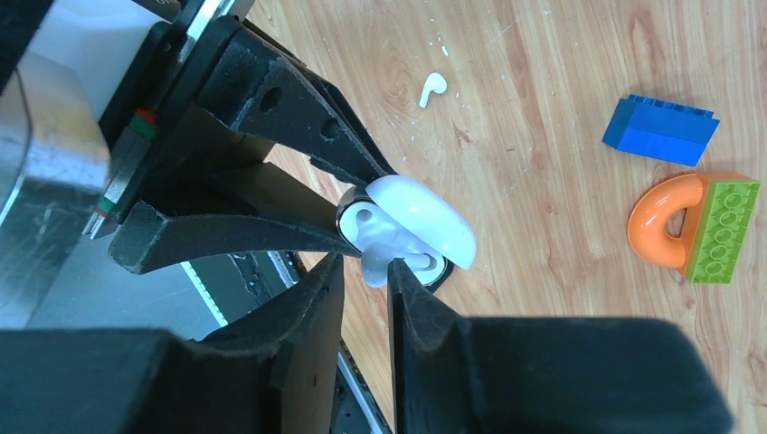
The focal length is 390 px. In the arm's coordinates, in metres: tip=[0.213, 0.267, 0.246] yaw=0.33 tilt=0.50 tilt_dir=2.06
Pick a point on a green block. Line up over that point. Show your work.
Green block: at (731, 198)
Going straight down, the gripper lands at: (368, 247)
Error right in the image ~ 0.282 m
Error up in the image ~ -0.041 m (measured in the arm's xy plane; from this camera angle, the point appears above the landing spot)
Image right, in the arm's axes = (cos(yaw), sin(yaw)) = (cos(0.33), sin(0.33)) = (0.946, 0.324)
Image up, in the arm's axes = (-sin(yaw), cos(yaw)) = (-0.324, 0.946)
Move = error right * image right + error up * image up = 0.282 * (0.946, 0.324) + (-0.041) * (-0.324, 0.946) = (0.280, 0.053) m
Target = tip + move = (0.213, 0.267) + (0.280, 0.053) = (0.493, 0.320) m
Distance to move = sqrt(0.280**2 + 0.053**2) = 0.285 m
Lined up before moving (within 0.02 m)? 0.285 >= 0.02, so no
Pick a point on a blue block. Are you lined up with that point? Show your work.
Blue block: at (661, 130)
Going straight down, the gripper lands at: (368, 247)
Error right in the image ~ 0.211 m
Error up in the image ~ 0.017 m
Image right, in the arm's axes = (cos(yaw), sin(yaw)) = (cos(0.33), sin(0.33)) = (0.946, 0.324)
Image up, in the arm's axes = (-sin(yaw), cos(yaw)) = (-0.324, 0.946)
Move = error right * image right + error up * image up = 0.211 * (0.946, 0.324) + 0.017 * (-0.324, 0.946) = (0.194, 0.084) m
Target = tip + move = (0.213, 0.267) + (0.194, 0.084) = (0.407, 0.351) m
Distance to move = sqrt(0.194**2 + 0.084**2) = 0.211 m
Lined up (within 0.02 m)? 0.211 >= 0.02, so no
